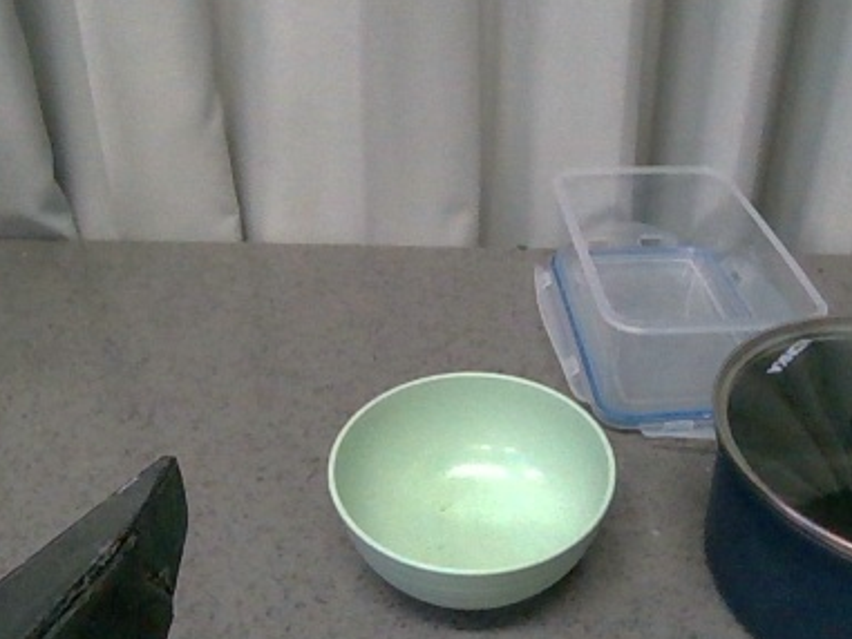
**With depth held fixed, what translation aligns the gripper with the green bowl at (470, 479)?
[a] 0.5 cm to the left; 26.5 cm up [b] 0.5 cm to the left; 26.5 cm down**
b

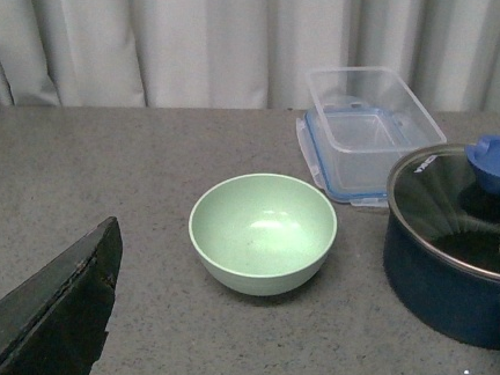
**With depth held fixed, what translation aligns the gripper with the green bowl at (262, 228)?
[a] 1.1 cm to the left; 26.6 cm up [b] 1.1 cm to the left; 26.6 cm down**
b

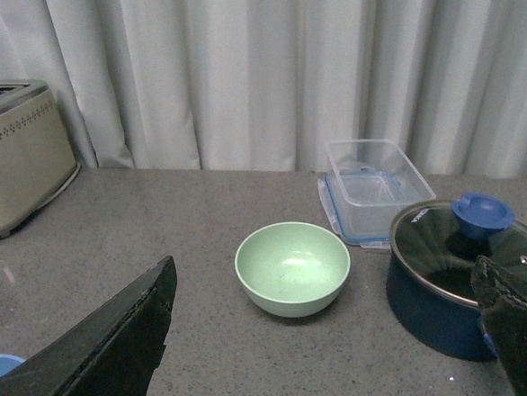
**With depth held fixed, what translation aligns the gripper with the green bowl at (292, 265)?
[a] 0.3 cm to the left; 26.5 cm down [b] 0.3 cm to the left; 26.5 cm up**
a

